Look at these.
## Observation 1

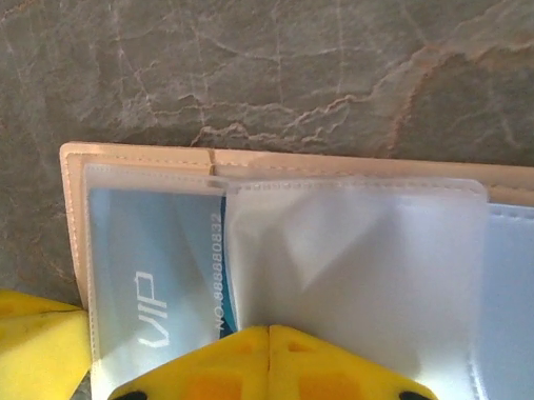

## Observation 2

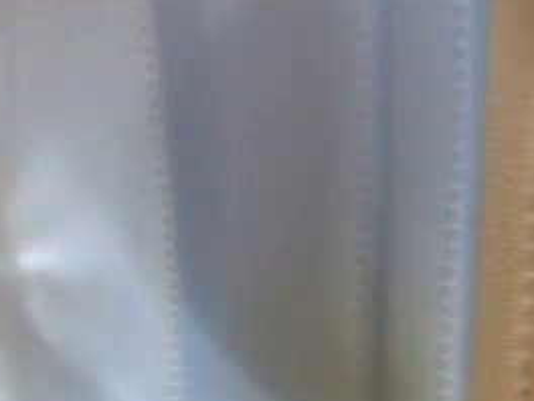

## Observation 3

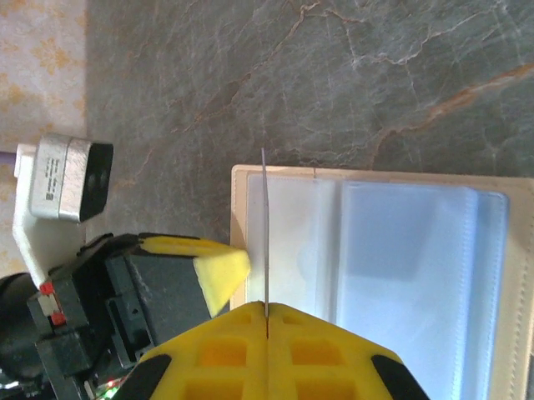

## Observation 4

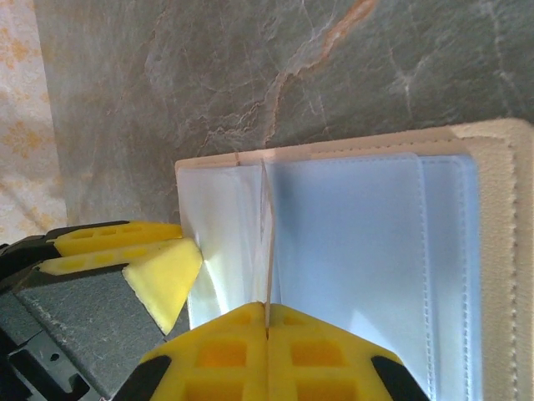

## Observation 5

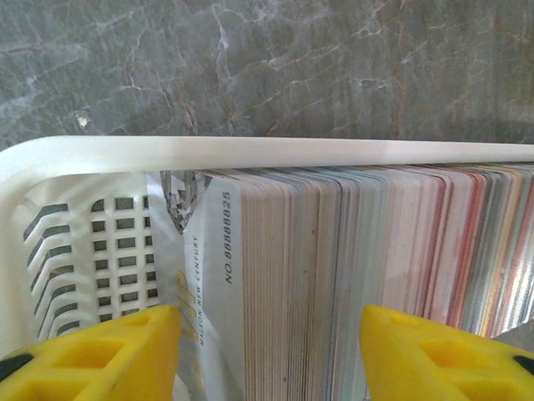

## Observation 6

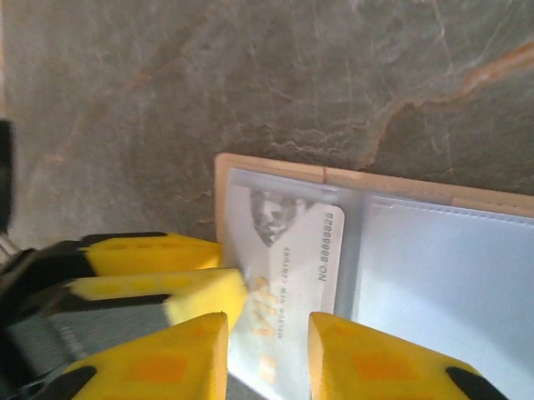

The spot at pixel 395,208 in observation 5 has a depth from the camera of 0.100 metres.
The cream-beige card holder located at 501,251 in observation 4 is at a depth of 0.065 metres.
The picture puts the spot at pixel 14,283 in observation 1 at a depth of 0.173 metres.
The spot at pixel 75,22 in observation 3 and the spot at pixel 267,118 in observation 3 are 0.540 metres apart.
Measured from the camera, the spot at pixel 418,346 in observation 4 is 0.083 metres away.
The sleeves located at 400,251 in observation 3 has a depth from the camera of 0.143 metres.
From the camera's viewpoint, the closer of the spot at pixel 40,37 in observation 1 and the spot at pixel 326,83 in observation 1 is the spot at pixel 326,83 in observation 1.
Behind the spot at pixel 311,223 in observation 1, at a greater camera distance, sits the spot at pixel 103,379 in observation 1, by 0.049 metres.
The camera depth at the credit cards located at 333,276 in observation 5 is 0.094 metres.
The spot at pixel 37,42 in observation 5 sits 0.094 metres from the camera.
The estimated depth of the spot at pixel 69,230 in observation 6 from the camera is 0.317 metres.
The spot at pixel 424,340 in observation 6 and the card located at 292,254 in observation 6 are 0.052 metres apart.
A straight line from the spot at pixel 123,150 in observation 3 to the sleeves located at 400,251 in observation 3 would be 0.358 metres long.
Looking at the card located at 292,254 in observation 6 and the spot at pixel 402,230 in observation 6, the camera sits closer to the spot at pixel 402,230 in observation 6.
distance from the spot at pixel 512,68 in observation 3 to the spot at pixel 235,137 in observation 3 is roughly 0.165 metres
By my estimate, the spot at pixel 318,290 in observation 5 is 0.092 metres from the camera.
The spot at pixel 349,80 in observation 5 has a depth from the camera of 0.148 metres.
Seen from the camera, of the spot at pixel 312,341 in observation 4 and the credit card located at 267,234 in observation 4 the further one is the credit card located at 267,234 in observation 4.
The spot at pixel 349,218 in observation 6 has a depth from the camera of 0.120 metres.
